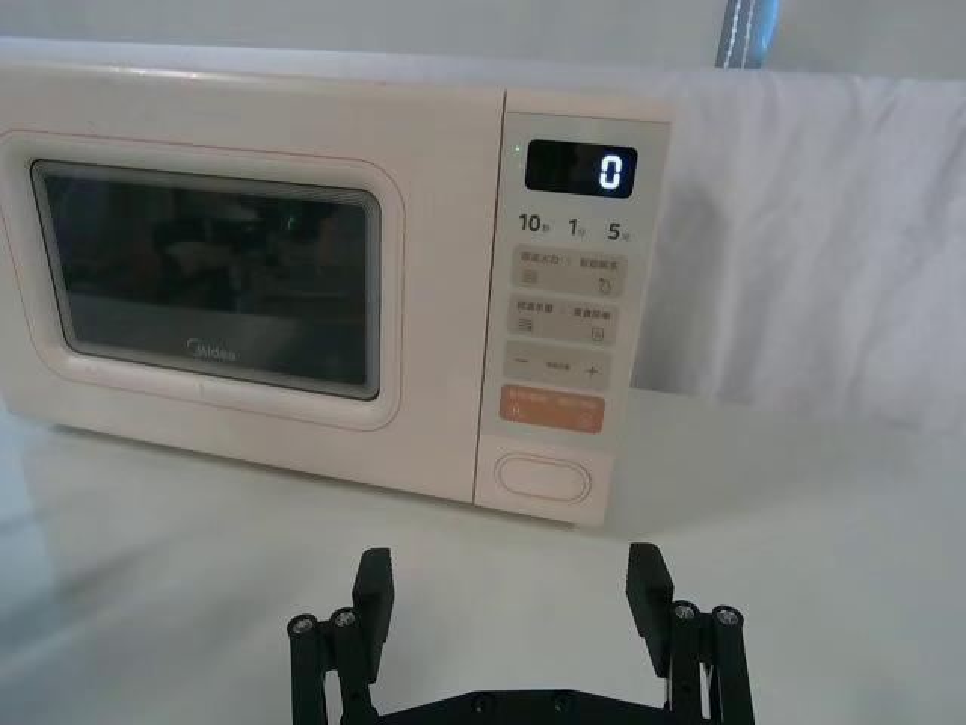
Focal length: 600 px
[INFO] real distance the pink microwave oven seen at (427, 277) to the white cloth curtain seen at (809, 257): 17.6 inches
